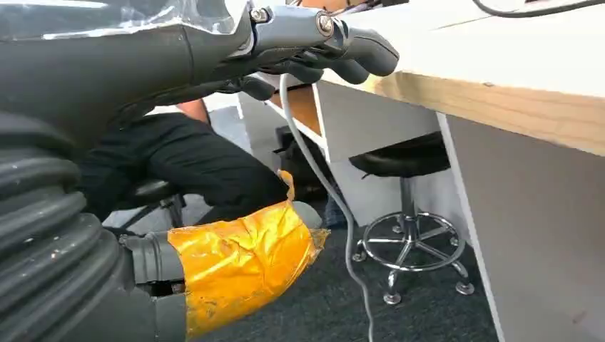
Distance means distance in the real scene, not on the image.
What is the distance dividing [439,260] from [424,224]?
0.151 metres

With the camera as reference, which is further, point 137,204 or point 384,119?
point 137,204

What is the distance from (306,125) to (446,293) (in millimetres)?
648

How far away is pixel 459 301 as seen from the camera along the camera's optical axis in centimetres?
79.4

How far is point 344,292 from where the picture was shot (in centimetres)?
89.4

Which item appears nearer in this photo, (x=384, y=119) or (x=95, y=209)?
(x=384, y=119)

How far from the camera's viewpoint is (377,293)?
0.867 m

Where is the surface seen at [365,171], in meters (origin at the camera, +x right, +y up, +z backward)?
(0.145, 0.003, -0.767)

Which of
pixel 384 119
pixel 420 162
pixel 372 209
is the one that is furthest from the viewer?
pixel 372 209

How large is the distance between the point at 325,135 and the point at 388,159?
38.7 centimetres

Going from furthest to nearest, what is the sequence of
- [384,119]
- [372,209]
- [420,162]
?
1. [372,209]
2. [420,162]
3. [384,119]

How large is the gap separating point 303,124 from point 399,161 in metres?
0.312

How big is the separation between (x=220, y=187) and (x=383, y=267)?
0.563 meters

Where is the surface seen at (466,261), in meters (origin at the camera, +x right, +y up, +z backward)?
(0.474, -0.264, -0.903)

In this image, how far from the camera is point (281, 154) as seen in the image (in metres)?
1.353

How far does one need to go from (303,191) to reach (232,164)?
0.612 m

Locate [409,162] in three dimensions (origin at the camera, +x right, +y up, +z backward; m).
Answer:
(0.233, 0.024, -0.702)

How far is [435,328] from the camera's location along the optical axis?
0.737 metres

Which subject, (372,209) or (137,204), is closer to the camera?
(137,204)

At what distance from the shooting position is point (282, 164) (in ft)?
4.345

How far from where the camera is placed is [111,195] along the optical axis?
73.9cm

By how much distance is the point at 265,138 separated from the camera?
152.1cm

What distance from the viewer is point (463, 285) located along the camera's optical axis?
82.7 centimetres
